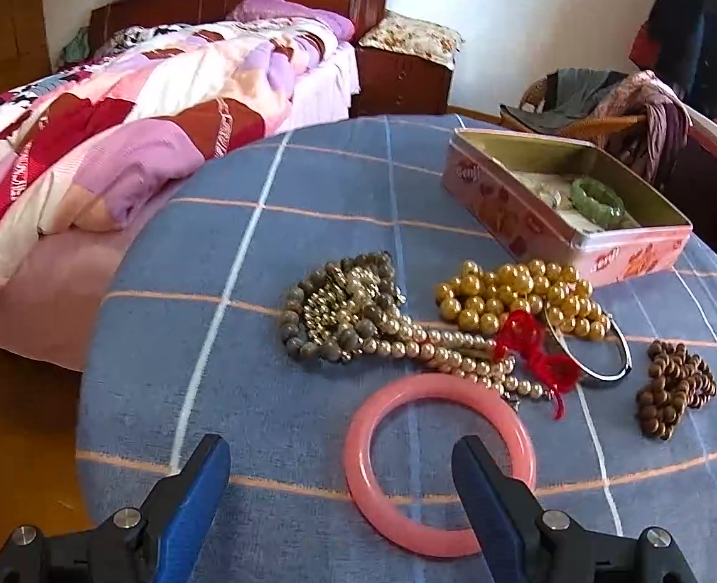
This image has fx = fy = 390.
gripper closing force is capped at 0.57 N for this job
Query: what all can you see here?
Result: a table with bead jewelry, bangles and an open tin on it, plus a bed, a nightstand and a chair with clothes behind it.
Query: What's the camera's distance to the point at (230,200) (centimetres)? Leave out the unit.
Result: 24.3
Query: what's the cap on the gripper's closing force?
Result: 0.57 N
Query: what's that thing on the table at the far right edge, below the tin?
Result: it's a bunched-up string of brown beads.
Query: The patchwork quilt @ (83,145) or the blue checked tablecloth @ (272,257), farther from camera?
Result: patchwork quilt
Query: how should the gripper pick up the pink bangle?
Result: gently, by its rim
